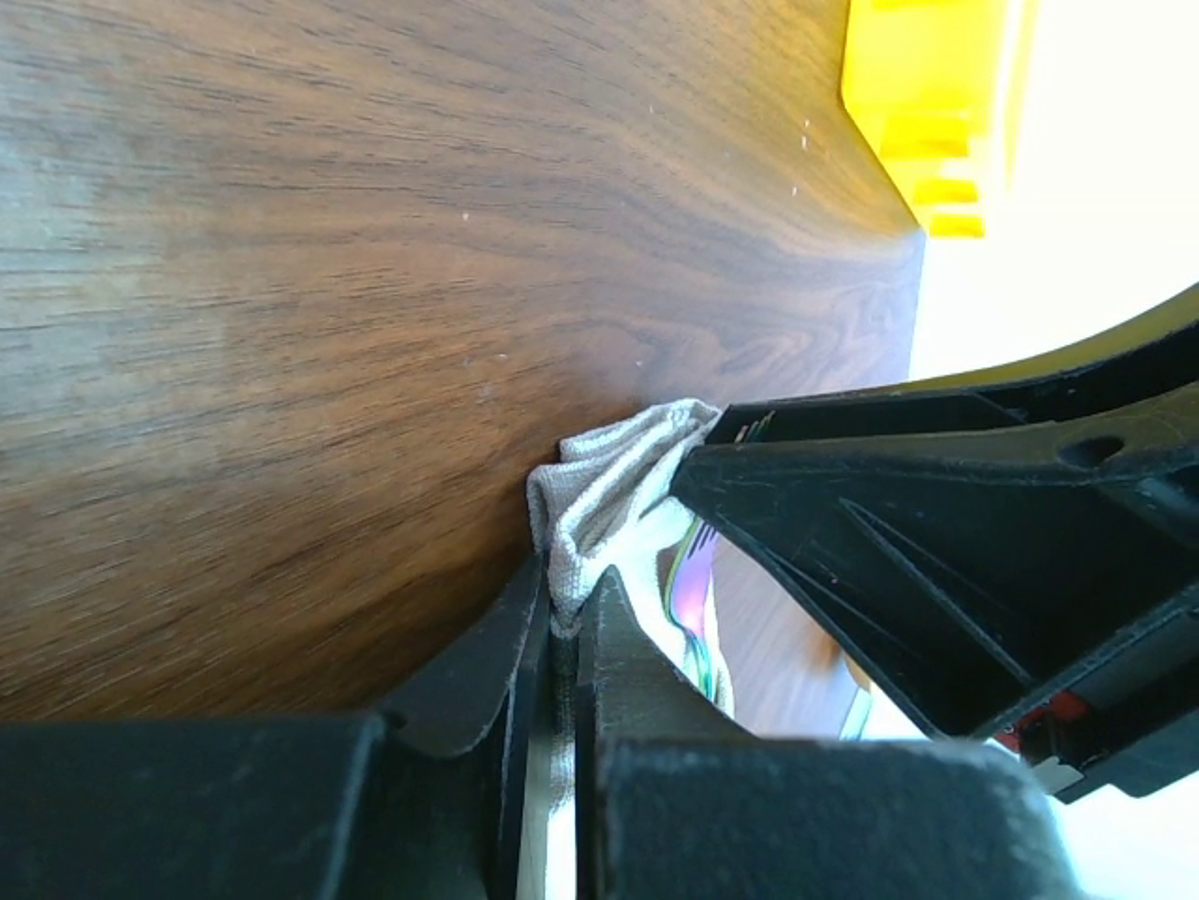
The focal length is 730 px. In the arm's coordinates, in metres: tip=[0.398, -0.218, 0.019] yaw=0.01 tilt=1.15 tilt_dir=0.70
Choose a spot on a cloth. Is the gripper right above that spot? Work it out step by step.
Cloth: pixel (602, 510)
Going straight down, the gripper lands at: (533, 568)
Gap right in the image ~ -0.003 m
Gap up in the image ~ 0.016 m
Image right, in the arm's axes = (cos(yaw), sin(yaw)) = (cos(0.01), sin(0.01)) = (1.000, 0.010)
Image up, in the arm's axes = (-sin(yaw), cos(yaw)) = (-0.010, 1.000)
Move = gap right * image right + gap up * image up = -0.003 * (1.000, 0.010) + 0.016 * (-0.010, 1.000) = (-0.003, 0.016) m
Goal = tip + move = (0.398, -0.218) + (-0.003, 0.016) = (0.395, -0.202) m
Length of the move = sqrt((-0.003)**2 + 0.016**2) = 0.016 m
Lined up (within 0.02 m)? 0.016 < 0.02, so yes
